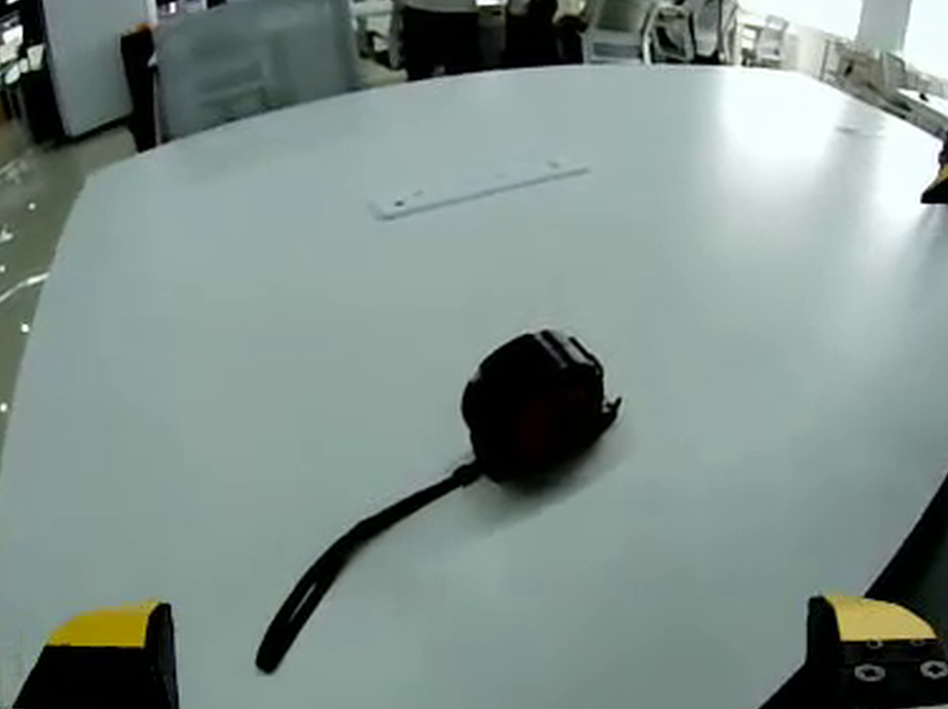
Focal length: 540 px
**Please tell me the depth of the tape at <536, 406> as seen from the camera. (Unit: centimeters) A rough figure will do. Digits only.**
30

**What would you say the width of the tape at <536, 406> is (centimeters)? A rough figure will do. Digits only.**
9

